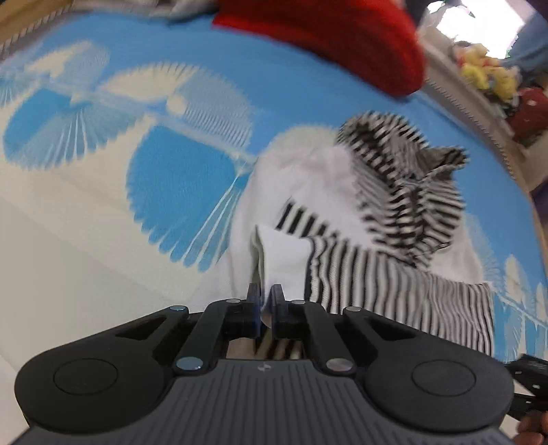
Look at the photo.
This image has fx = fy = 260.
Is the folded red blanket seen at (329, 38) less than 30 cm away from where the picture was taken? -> No
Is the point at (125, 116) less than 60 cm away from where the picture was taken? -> Yes
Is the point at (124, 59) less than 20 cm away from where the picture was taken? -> No
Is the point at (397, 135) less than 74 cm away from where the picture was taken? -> Yes
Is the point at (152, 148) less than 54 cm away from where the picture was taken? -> Yes
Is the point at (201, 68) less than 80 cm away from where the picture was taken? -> Yes
